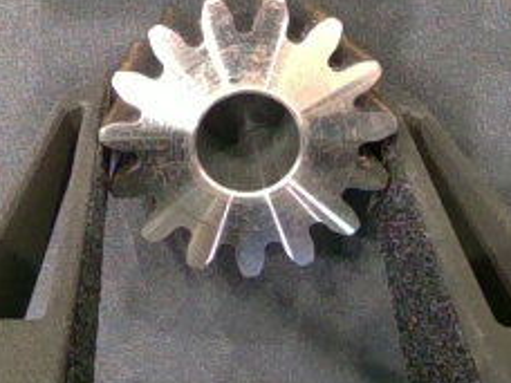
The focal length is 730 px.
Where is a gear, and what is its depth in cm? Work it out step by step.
Location: (256, 119)
Opposite edges: (202, 16), (309, 260)
Size in the image = √((309 − 202)² + (260 − 16)²) = 266 px
True size ≈ 4.1 cm
Depth = focal length × true size ÷ size in the image = 730 × 4.1 ÷ 266 = 11.3 cm
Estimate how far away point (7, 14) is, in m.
0.13
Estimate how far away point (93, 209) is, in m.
0.10
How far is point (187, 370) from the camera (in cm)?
14.7
